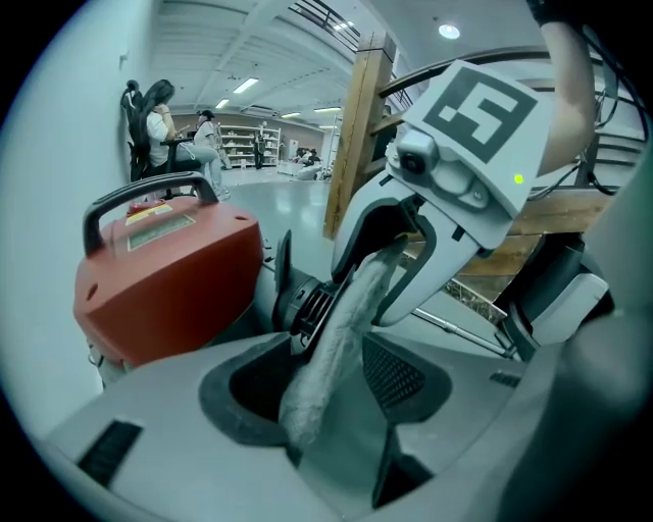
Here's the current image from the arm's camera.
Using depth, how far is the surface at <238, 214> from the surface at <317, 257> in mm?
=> Roughly 726 mm
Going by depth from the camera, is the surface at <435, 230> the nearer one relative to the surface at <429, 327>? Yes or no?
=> Yes
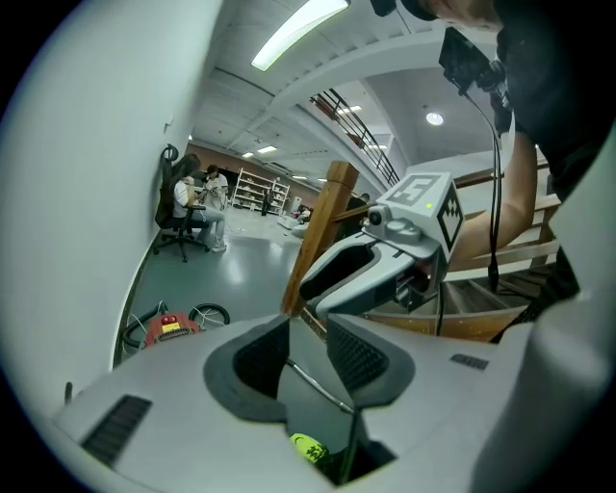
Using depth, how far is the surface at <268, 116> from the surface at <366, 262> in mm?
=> Roughly 3362 mm
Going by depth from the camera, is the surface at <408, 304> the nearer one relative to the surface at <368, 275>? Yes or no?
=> No
